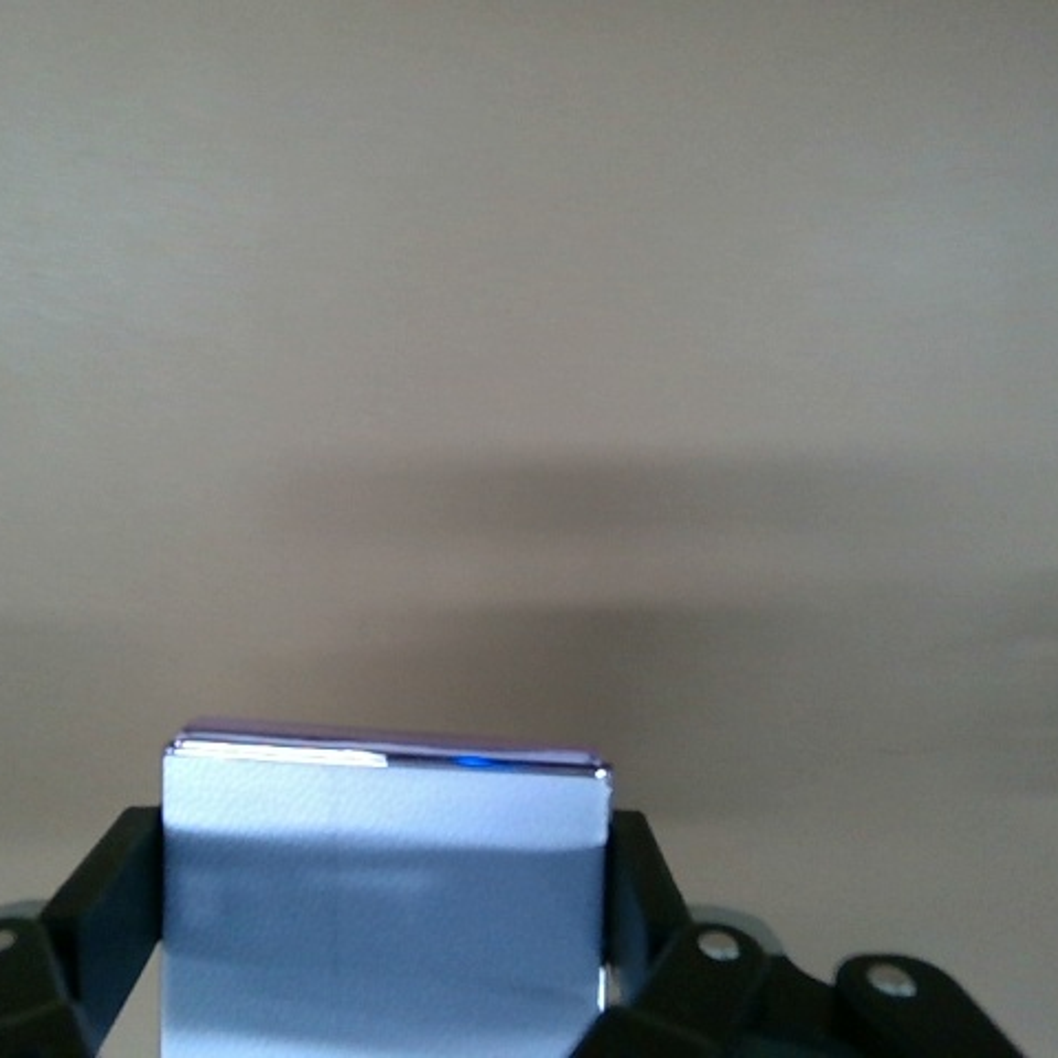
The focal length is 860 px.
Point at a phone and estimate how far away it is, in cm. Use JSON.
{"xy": [382, 893], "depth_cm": 14.1}
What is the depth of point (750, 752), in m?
0.362
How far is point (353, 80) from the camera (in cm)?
29.8
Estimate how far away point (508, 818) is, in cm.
13.9
